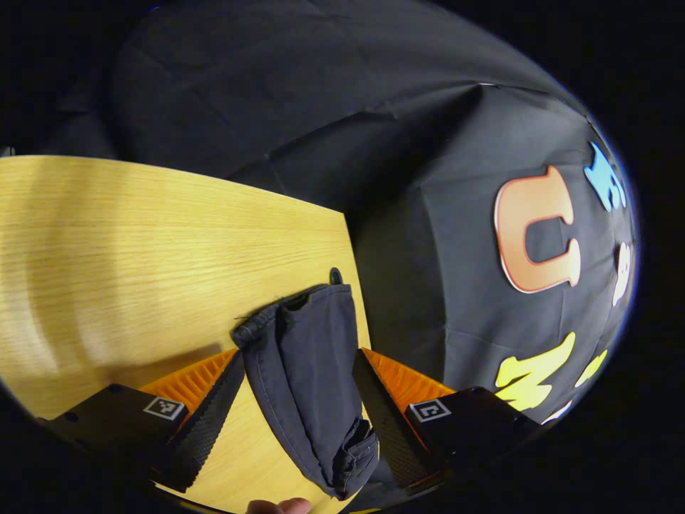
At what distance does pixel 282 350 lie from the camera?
20.5 centimetres

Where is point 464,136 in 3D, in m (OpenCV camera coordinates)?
(0.285, -0.298, 0.387)

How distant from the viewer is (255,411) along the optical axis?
0.531ft

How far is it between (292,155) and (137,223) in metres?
0.48

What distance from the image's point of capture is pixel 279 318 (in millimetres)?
213

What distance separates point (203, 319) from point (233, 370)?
6.1 centimetres

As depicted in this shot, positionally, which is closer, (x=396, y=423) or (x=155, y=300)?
(x=396, y=423)

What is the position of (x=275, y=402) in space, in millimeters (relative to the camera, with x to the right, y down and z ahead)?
(-60, 164, 177)

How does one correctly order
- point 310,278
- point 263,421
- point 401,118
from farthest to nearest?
point 401,118
point 310,278
point 263,421

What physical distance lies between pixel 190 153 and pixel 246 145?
15.0 centimetres

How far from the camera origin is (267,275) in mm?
232

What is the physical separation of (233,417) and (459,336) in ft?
1.51

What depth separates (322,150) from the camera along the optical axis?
0.49m

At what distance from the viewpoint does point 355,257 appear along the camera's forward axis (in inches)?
19.96

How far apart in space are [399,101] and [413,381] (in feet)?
1.84

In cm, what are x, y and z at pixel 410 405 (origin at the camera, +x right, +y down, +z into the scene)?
(3.1, 6.8, 7.3)

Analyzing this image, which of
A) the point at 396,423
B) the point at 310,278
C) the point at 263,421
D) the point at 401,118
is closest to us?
the point at 396,423

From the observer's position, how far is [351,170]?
1.617ft

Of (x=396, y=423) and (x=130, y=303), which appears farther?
(x=130, y=303)

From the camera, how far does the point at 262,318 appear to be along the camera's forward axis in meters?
0.19

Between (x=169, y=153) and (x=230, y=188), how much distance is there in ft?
1.39

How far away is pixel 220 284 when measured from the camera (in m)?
0.17

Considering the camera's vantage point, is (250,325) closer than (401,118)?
Yes
